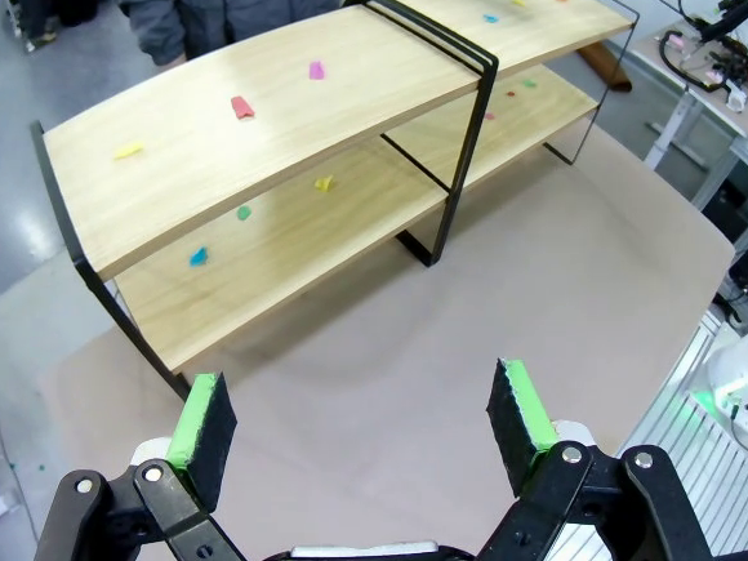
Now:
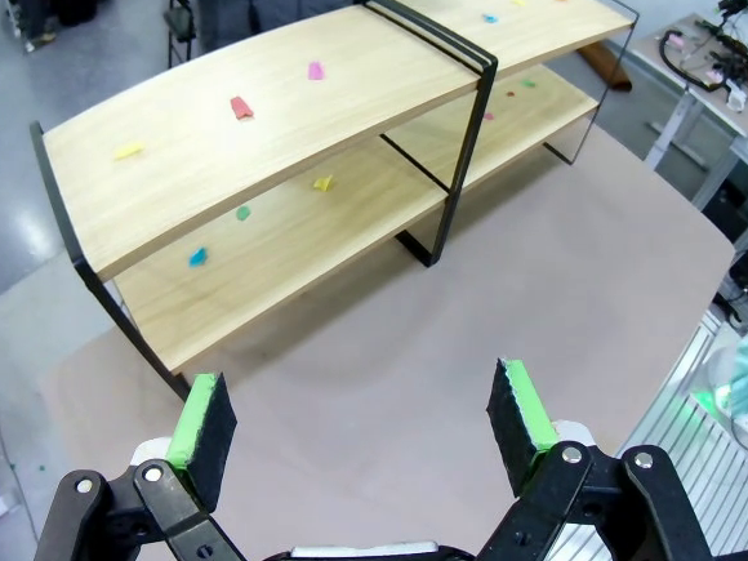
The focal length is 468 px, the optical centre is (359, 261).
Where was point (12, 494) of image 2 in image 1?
[12, 494]
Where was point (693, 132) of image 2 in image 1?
[692, 132]
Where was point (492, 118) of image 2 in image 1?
[492, 118]
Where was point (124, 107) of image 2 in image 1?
[125, 107]
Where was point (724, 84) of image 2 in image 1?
[723, 84]
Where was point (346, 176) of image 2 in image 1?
[346, 175]
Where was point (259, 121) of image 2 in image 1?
[260, 121]
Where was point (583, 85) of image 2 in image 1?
[583, 86]
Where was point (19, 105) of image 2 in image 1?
[19, 104]
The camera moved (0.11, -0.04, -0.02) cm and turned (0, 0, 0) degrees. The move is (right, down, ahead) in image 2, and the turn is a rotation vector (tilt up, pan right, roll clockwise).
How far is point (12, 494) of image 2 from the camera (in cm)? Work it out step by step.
Same point in image 1: (12, 494)
Lens distortion: too large to triangulate
Depth ≈ 111.4 cm
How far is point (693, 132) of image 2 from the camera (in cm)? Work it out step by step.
Same point in image 1: (692, 132)
Lens distortion: too large to triangulate
Depth ≈ 248.2 cm
